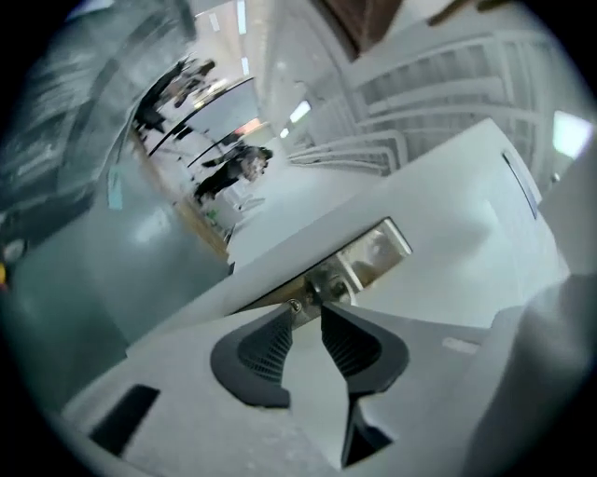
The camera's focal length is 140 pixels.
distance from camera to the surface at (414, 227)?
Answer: around 15.9cm
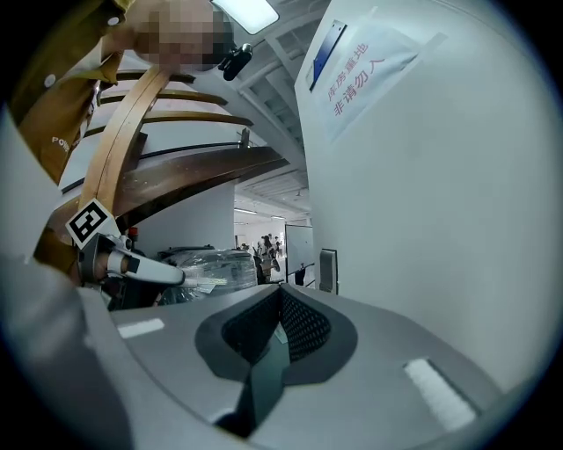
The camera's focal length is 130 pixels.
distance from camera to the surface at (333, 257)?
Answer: around 32.1cm
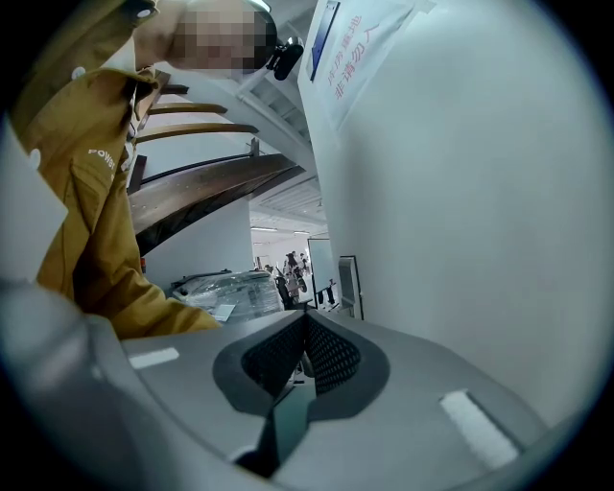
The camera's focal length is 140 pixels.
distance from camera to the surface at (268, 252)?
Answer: around 410.9cm
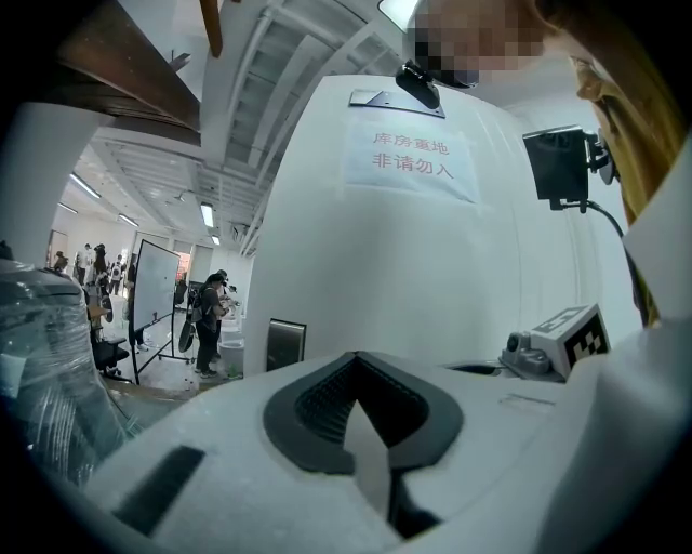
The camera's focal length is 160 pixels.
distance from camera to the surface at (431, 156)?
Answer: around 30.1cm
